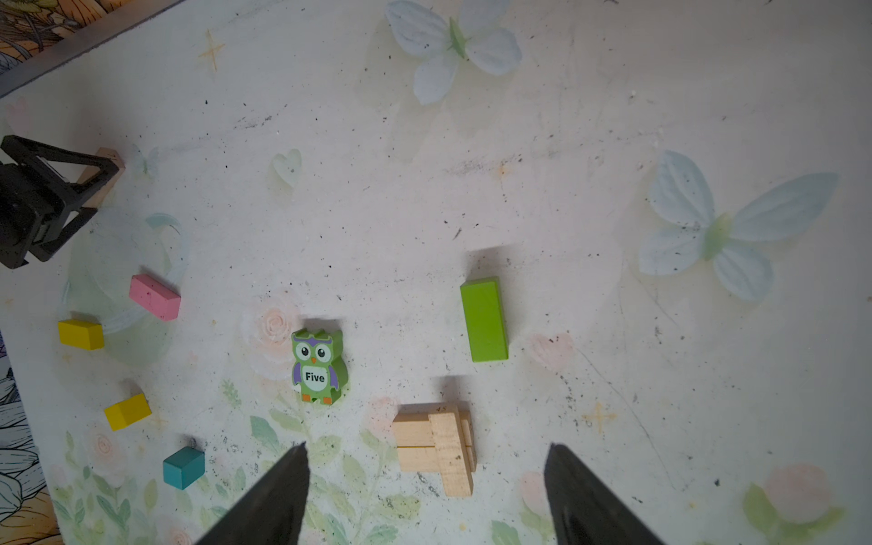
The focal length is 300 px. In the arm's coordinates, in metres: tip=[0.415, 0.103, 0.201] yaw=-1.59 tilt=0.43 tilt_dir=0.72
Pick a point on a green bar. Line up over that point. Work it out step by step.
Green bar: pixel (479, 292)
Where the gripper would land: (482, 324)
Error right in the picture ~ -0.003 m
Error up in the picture ~ 0.024 m
Picture right, in the arm's axes = (cos(yaw), sin(yaw)) = (cos(-1.59), sin(-1.59)) = (-0.019, -1.000)
Picture up, in the arm's axes = (-sin(yaw), cos(yaw)) = (1.000, -0.019)
Move = error right * picture right + error up * picture up = -0.003 * (-0.019, -1.000) + 0.024 * (1.000, -0.019) = (0.024, 0.003) m
Target = tip + move = (0.415, 0.103) + (0.024, 0.003) = (0.439, 0.106) m
Distance to move = sqrt(0.024**2 + 0.003**2) = 0.024 m
Lined up to begin with (within 0.02 m)? 0.024 >= 0.02, so no
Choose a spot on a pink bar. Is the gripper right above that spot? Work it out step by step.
Pink bar: pixel (156, 298)
Where the gripper would land: (482, 324)
Error right in the picture ~ -0.382 m
Error up in the picture ~ 0.000 m
Picture right, in the arm's axes = (cos(yaw), sin(yaw)) = (cos(-1.59), sin(-1.59)) = (-0.019, -1.000)
Picture up, in the arm's axes = (-sin(yaw), cos(yaw)) = (1.000, -0.019)
Move = error right * picture right + error up * picture up = -0.382 * (-0.019, -1.000) + 0.000 * (1.000, -0.019) = (0.007, 0.382) m
Target = tip + move = (0.415, 0.103) + (0.007, 0.382) = (0.422, 0.485) m
Distance to move = sqrt(0.007**2 + 0.382**2) = 0.382 m
Lined up (within 0.02 m)? 0.382 >= 0.02, so no
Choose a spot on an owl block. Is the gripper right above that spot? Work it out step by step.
Owl block: pixel (319, 368)
Where the gripper would land: (482, 324)
Error right in the picture ~ -0.161 m
Error up in the picture ~ -0.056 m
Picture right, in the arm's axes = (cos(yaw), sin(yaw)) = (cos(-1.59), sin(-1.59)) = (-0.019, -1.000)
Picture up, in the arm's axes = (-sin(yaw), cos(yaw)) = (1.000, -0.019)
Move = error right * picture right + error up * picture up = -0.161 * (-0.019, -1.000) + (-0.056) * (1.000, -0.019) = (-0.053, 0.162) m
Target = tip + move = (0.415, 0.103) + (-0.053, 0.162) = (0.362, 0.265) m
Distance to move = sqrt((-0.053)**2 + 0.162**2) = 0.170 m
Lined up (within 0.02 m)? 0.170 >= 0.02, so no
